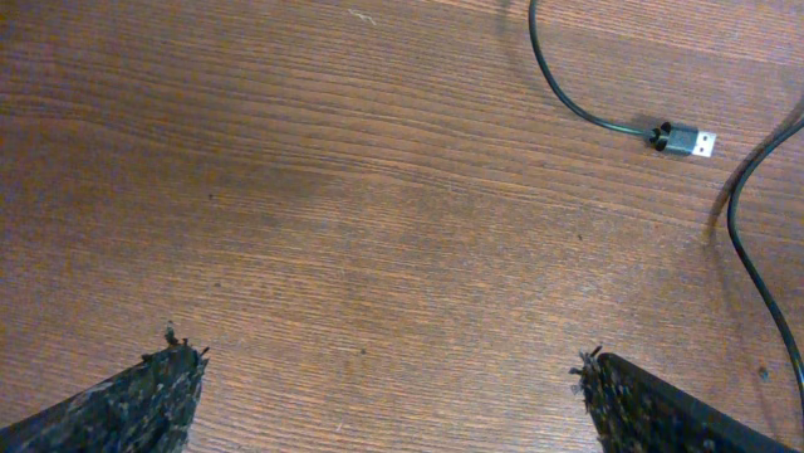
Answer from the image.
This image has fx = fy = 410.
How much do the fingers need to go left or right to get in line with the plug? In cm, please. No need to be exact.
=> Close to 14 cm to the right.
Up or down relative to the camera picture to get the arm pointing at the plug?
=> That's a move up.
Still short of the plug after the jaws advance 20 cm straight ahead? Yes or no?
=> No.
